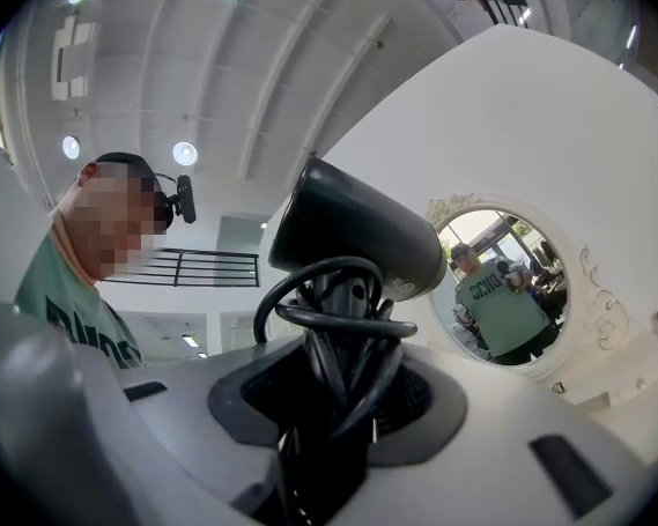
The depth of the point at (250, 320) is 116.9 inches.
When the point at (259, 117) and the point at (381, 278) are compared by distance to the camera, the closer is the point at (381, 278).
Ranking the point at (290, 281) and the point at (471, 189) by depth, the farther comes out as the point at (471, 189).
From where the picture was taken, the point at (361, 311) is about 3.9 inches away.
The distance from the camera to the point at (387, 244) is 4.1 inches.
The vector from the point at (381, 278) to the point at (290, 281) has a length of 2.2 inches.
